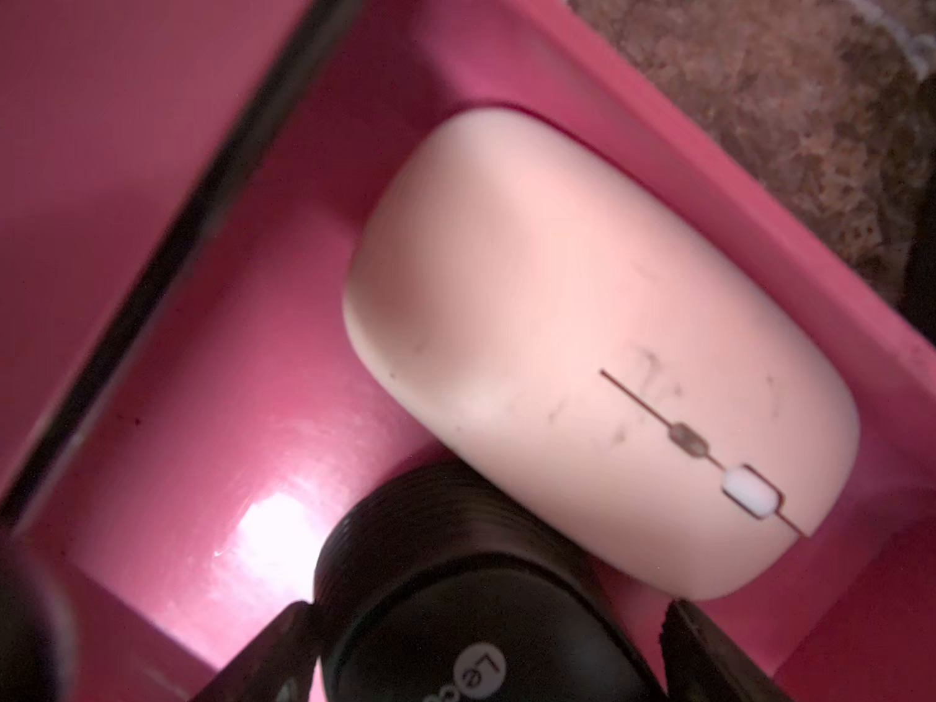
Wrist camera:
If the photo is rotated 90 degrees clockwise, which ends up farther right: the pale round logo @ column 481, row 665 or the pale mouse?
the pale mouse

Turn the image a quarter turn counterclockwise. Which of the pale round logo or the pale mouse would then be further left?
the pale mouse

